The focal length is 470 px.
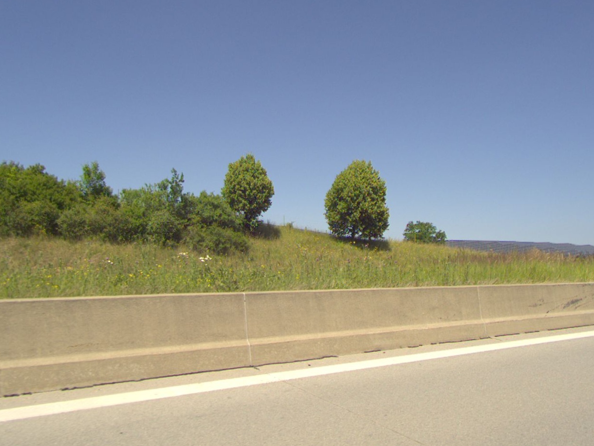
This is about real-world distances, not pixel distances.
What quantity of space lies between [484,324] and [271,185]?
33357mm

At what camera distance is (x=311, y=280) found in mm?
7609

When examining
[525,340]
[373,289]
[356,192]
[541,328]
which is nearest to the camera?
[373,289]

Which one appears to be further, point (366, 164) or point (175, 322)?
point (366, 164)

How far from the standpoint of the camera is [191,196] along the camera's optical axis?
3675 centimetres

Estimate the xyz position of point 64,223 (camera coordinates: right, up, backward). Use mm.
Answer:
(-15328, 5, -29751)

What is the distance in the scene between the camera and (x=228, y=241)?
3616 cm

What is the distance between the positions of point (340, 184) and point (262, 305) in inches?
1576

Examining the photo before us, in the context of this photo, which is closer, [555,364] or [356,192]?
[555,364]

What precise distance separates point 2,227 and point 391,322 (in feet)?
94.5

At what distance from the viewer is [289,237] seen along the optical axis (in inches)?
1676

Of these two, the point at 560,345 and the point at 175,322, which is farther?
the point at 560,345

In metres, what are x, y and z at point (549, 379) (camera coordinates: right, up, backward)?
(2.97, -1.78, -5.77)

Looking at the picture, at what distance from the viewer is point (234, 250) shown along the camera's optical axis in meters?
35.7

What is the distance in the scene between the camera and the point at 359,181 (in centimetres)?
4465

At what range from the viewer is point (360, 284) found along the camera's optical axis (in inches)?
298

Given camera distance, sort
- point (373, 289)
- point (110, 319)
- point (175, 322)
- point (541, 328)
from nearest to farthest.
point (110, 319)
point (175, 322)
point (373, 289)
point (541, 328)

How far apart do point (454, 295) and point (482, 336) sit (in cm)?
82

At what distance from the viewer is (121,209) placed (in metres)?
32.0

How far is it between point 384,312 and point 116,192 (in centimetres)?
3264

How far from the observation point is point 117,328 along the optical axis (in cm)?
514

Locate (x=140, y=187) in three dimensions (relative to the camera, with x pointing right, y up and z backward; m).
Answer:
(-11.87, 2.59, -34.97)

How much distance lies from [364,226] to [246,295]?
39.4 m
